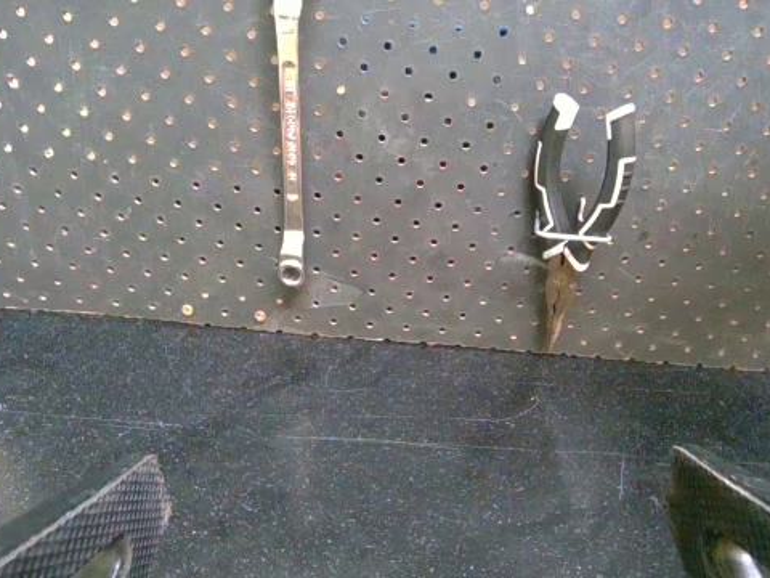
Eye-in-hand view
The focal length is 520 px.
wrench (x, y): x=287, y=145
